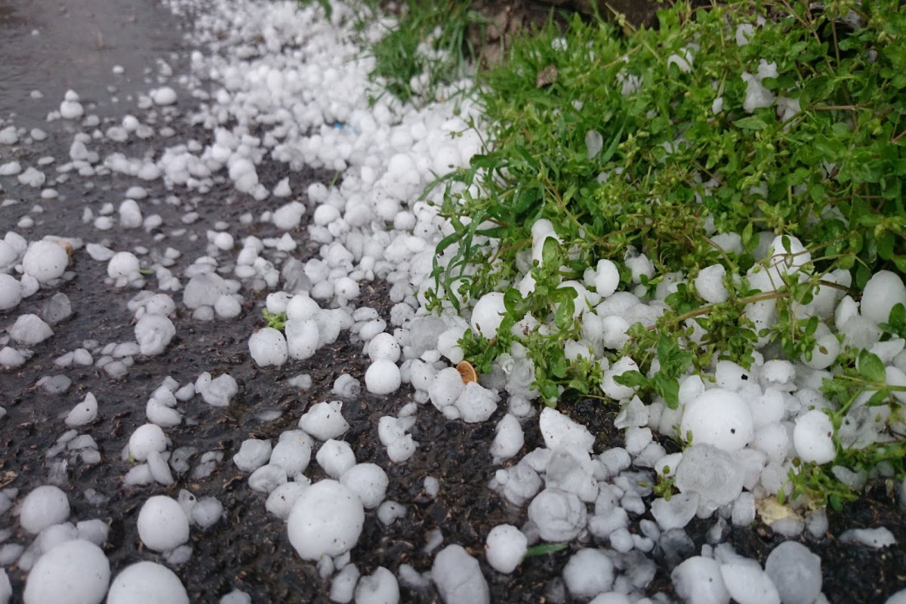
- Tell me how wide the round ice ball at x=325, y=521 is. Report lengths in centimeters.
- 2.5 cm
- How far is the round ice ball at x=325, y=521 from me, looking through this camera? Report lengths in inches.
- 11.5 in
